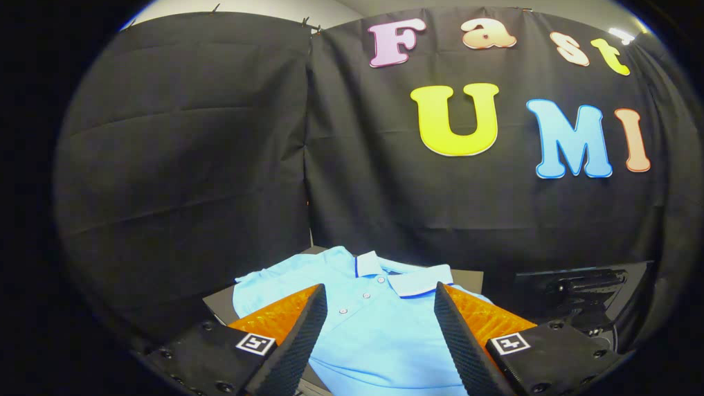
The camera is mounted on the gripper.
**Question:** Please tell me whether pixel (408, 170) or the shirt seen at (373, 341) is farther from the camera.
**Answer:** Pixel (408, 170)

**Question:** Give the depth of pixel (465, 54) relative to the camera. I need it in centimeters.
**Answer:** 64.2 centimeters

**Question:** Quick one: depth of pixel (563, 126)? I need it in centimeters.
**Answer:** 46.6 centimeters

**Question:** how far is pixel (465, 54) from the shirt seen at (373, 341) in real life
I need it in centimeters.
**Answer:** 103.5 centimeters

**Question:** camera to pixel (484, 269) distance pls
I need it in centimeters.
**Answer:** 66.5 centimeters

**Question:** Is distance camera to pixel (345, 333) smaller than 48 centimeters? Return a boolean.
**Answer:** True

